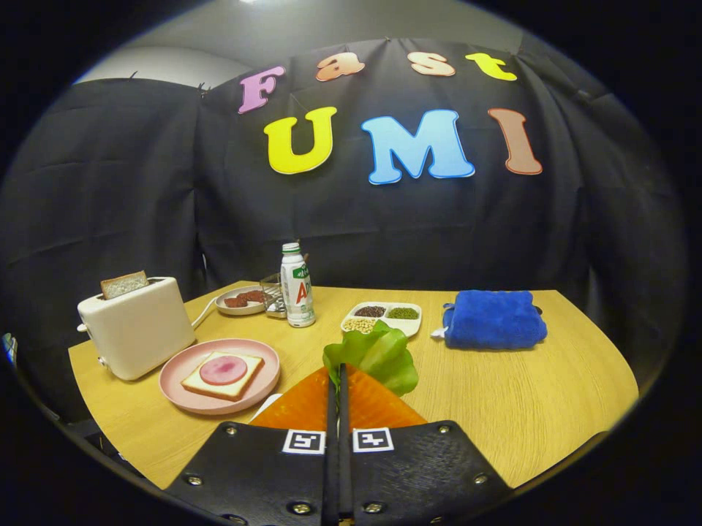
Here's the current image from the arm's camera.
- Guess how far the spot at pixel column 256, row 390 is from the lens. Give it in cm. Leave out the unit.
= 27.3
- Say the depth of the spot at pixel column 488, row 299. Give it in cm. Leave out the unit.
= 39.9
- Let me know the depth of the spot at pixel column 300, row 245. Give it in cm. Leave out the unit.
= 85.4
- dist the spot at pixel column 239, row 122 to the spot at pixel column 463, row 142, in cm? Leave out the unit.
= 94.1
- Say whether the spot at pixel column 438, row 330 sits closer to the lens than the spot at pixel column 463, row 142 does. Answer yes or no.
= yes
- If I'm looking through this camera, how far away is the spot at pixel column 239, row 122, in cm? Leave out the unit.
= 83.0
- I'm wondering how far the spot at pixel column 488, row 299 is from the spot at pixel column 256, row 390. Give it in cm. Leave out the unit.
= 43.3
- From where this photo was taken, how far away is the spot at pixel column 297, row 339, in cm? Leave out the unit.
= 45.4
